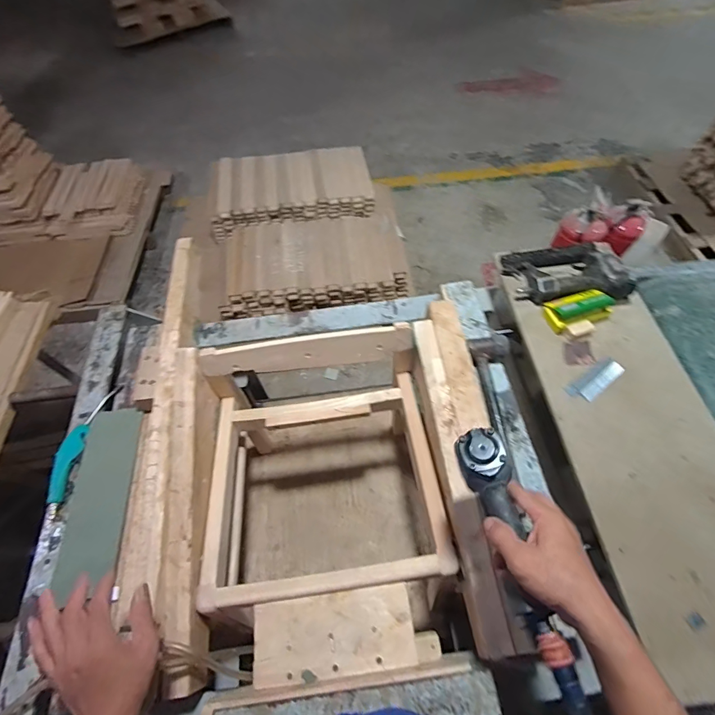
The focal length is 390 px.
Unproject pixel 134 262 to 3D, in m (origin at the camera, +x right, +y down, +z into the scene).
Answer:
(-1.142, -0.484, 2.011)

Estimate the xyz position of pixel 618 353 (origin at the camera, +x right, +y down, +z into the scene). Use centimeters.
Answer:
(51.6, -0.7, 77.7)

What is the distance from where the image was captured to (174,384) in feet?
2.460

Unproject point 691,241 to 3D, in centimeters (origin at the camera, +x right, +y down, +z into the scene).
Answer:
(164.7, -57.3, 194.2)

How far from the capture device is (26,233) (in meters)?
2.025

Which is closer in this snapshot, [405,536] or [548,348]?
[548,348]

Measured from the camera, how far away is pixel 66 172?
2138 millimetres

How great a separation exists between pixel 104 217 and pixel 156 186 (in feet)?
1.405

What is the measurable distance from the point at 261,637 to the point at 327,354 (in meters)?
1.189

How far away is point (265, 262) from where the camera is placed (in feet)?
5.441

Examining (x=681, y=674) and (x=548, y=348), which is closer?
(x=681, y=674)

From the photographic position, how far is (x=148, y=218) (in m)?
2.137

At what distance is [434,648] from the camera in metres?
0.621

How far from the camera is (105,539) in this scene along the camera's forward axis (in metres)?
0.680

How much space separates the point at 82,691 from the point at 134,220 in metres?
2.189

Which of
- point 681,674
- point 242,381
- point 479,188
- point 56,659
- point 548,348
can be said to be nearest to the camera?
point 56,659

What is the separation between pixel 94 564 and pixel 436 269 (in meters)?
1.783

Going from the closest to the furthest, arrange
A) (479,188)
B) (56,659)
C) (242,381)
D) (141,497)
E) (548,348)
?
(56,659) < (141,497) < (548,348) < (242,381) < (479,188)

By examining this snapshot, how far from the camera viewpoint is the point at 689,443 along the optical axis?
68.4cm

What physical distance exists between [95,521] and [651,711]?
0.785 metres

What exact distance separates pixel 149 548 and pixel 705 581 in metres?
0.851

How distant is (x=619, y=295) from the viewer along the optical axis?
827 mm

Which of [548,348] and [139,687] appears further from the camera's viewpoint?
[548,348]
